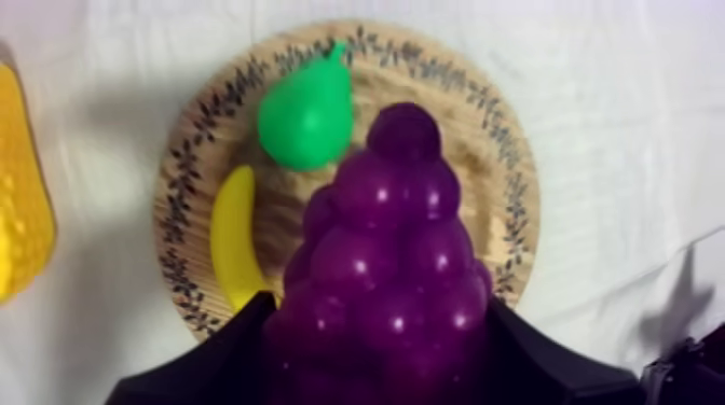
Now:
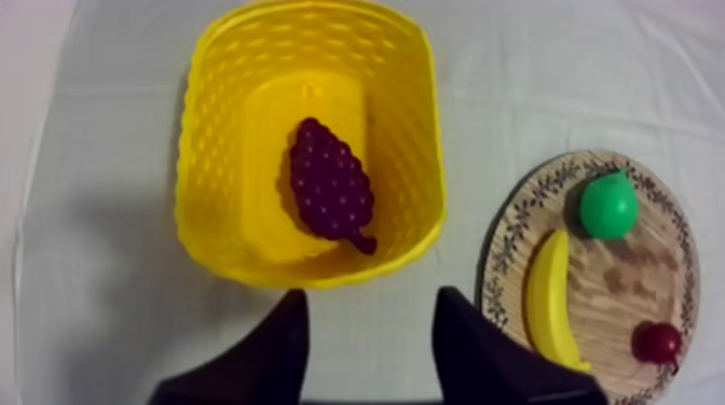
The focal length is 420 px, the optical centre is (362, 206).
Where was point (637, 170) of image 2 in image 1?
[381, 37]
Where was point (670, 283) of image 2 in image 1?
[478, 194]
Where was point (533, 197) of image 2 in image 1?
[197, 132]
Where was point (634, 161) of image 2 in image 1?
[375, 22]
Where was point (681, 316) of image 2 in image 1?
[505, 238]
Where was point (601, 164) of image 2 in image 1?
[306, 47]
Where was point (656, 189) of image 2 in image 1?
[426, 56]
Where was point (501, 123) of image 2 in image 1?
[150, 45]
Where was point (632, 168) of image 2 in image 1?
[371, 35]
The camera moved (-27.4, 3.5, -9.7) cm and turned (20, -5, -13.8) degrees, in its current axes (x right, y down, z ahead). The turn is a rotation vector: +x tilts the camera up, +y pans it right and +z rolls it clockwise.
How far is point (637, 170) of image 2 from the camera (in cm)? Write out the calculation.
Match in image 1: (381, 37)
Lens distortion: too large to triangulate
Depth by eye ≈ 42.9 cm
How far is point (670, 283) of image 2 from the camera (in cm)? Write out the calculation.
Match in image 1: (478, 194)
Lens distortion: too large to triangulate
Depth by eye ≈ 41.3 cm
